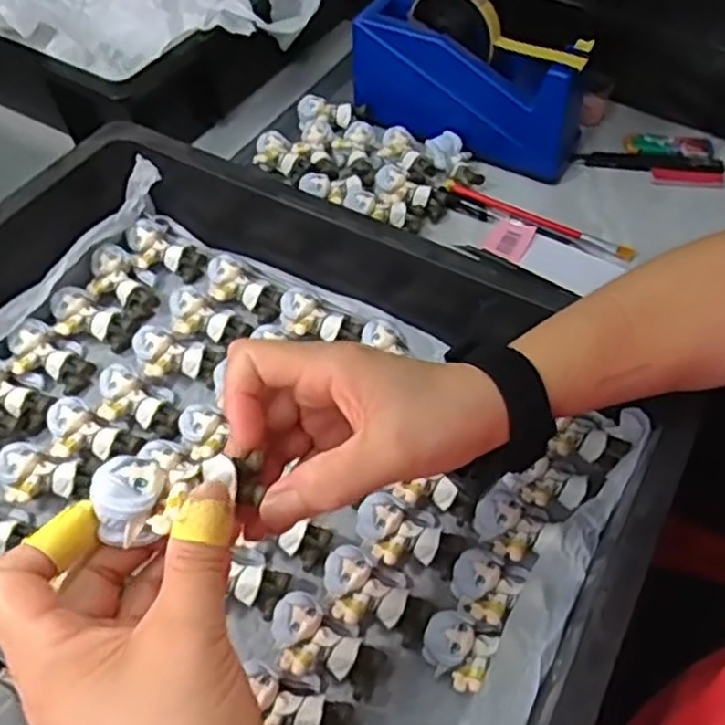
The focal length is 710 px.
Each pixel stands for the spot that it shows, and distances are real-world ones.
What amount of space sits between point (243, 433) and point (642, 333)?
0.19 meters

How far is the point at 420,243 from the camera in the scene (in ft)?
1.48

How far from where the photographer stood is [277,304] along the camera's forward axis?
1.723 feet

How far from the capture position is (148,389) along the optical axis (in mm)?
485

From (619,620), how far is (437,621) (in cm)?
10.1

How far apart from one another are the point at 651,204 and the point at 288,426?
40.0cm

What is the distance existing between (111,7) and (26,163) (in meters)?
0.16

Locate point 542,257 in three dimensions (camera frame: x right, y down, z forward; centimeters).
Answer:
(13.9, -8.1, 53.6)

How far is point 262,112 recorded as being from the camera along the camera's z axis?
2.281ft

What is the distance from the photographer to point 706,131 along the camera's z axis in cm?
58.9

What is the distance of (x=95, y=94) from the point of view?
583 mm

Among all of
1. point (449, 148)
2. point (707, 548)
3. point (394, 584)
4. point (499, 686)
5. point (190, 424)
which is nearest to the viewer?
point (499, 686)

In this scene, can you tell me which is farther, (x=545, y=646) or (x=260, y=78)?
(x=260, y=78)

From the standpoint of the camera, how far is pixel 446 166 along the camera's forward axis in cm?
59.8

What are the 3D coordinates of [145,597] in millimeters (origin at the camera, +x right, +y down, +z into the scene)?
(-81, 88, 276)

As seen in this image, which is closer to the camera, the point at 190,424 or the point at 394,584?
the point at 394,584

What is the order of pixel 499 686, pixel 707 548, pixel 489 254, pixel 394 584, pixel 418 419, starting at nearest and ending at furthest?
pixel 418 419
pixel 499 686
pixel 394 584
pixel 489 254
pixel 707 548

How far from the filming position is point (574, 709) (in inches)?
11.28

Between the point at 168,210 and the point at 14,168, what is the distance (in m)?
0.17

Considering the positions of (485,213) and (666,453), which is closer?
(666,453)

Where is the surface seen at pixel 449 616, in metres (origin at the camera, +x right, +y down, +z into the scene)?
(0.046, 0.133, 0.371)

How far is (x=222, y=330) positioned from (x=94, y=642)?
29.8cm

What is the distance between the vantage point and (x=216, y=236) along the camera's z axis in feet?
1.85
